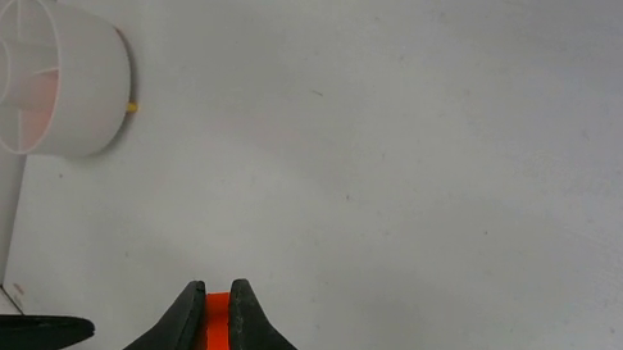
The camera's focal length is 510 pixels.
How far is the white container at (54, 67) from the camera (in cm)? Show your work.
True size ≈ 13.4 cm
Opposite edges: (50, 152), (59, 4)
Size in pixels = √((59 - 50)² + (152 - 4)²) = 148 px
Distance from the camera = focal length × true size / size in pixels = 510 × 13.4 / 148 = 46.2 cm
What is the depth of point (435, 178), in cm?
32.3
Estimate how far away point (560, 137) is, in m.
0.277
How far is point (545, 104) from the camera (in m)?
0.280
